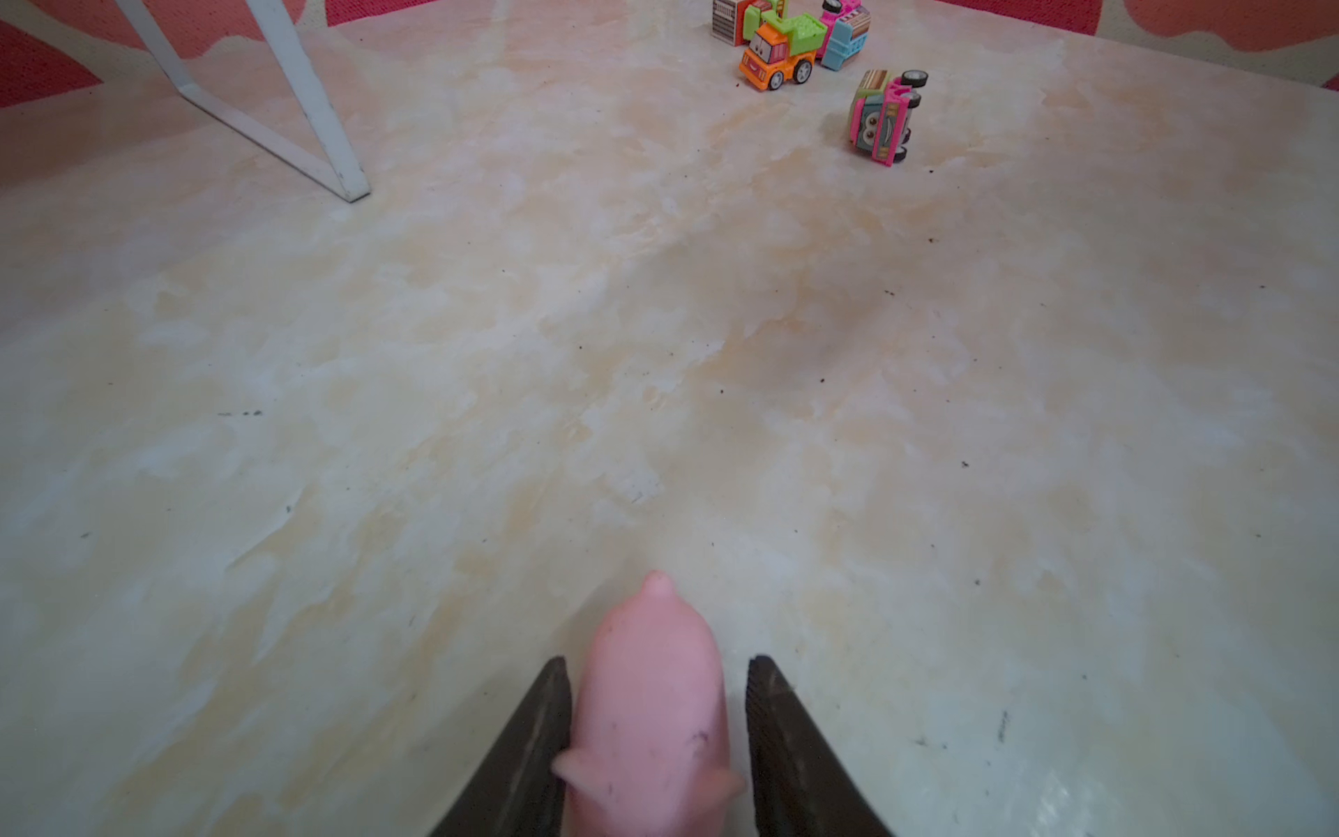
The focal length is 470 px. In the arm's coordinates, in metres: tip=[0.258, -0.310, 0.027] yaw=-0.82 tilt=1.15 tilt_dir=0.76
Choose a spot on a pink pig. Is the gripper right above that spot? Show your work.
Pink pig: at (644, 768)
Spot straight below the gripper: (655, 679)
Error right in the picture ≈ -0.002 m
Error up in the picture ≈ -0.015 m
Picture right, in the arm's axes = (cos(yaw), sin(yaw)) = (cos(-0.82), sin(-0.82)) = (0.682, -0.731)
Picture up, in the arm's axes = (-sin(yaw), cos(yaw)) = (0.731, 0.682)
Move = error right × picture right + error up × picture up = -0.002 × (0.682, -0.731) + (-0.015) × (0.731, 0.682) = (-0.012, -0.009) m
Goal = tip + move = (0.258, -0.310) + (-0.012, -0.009) = (0.246, -0.319) m
Distance to move = √((-0.012)² + (-0.009)²) = 0.015 m
Lined up (within 0.02 m)? 0.015 < 0.02, so yes
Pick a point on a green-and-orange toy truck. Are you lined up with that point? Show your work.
Green-and-orange toy truck: at (783, 39)
Spot straight below the gripper: (655, 679)
Error right in the picture ≈ 0.083 m
Error up in the picture ≈ 0.331 m
Picture right, in the arm's axes = (cos(yaw), sin(yaw)) = (cos(-0.82), sin(-0.82)) = (0.682, -0.731)
Picture up, in the arm's axes = (-sin(yaw), cos(yaw)) = (0.731, 0.682)
Move = error right × picture right + error up × picture up = 0.083 × (0.682, -0.731) + 0.331 × (0.731, 0.682) = (0.299, 0.165) m
Goal = tip + move = (0.258, -0.310) + (0.299, 0.165) = (0.557, -0.145) m
Distance to move = √(0.299² + 0.165²) = 0.342 m
Lined up (within 0.02 m)? 0.342 ≥ 0.02, so no
